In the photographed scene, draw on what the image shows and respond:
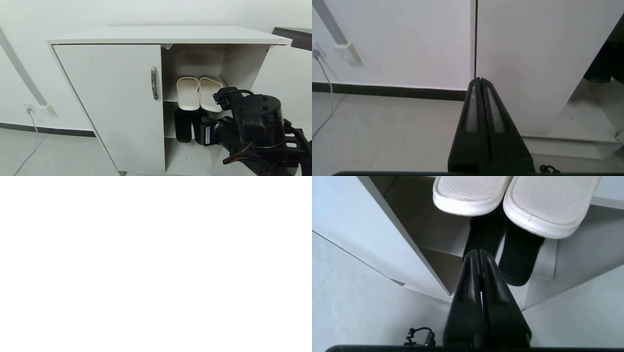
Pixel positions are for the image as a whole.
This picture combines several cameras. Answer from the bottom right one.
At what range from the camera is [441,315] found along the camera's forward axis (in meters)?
0.695

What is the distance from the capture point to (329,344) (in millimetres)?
669

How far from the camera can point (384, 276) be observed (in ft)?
2.685

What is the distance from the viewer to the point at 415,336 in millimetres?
671
